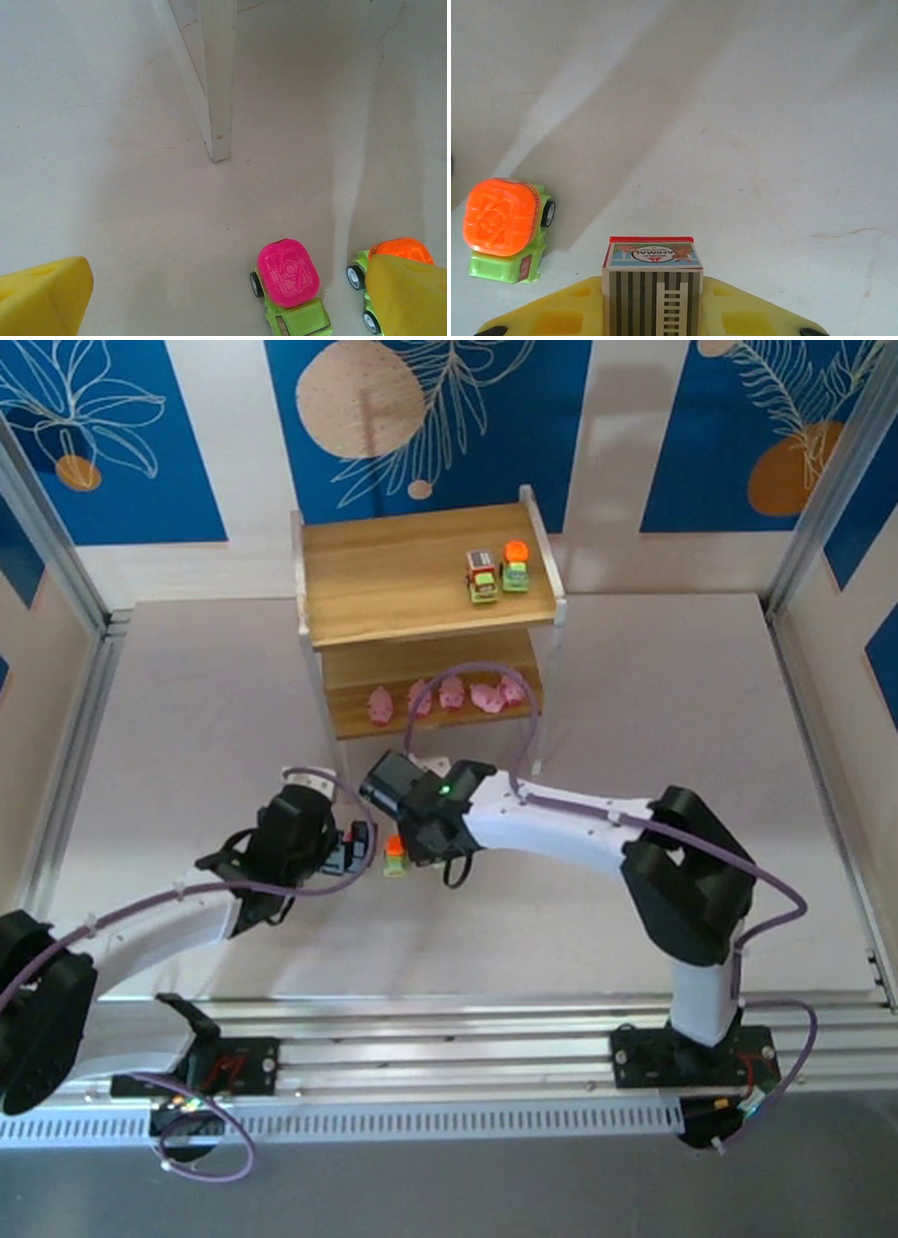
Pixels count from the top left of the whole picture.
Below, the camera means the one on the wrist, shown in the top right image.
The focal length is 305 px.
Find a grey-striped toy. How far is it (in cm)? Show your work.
Position in the image: (652, 298)
Edge pixels: (603, 301), (700, 303)
Size in pixels = √((700 - 603)² + (303 - 301)²) = 97 px
True size ≈ 2.4 cm
Distance = focal length · true size / size in pixels = 305 · 2.4 / 97 = 7.5 cm
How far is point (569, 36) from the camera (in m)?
0.14
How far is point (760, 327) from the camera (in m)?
0.07
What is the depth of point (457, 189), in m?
0.15
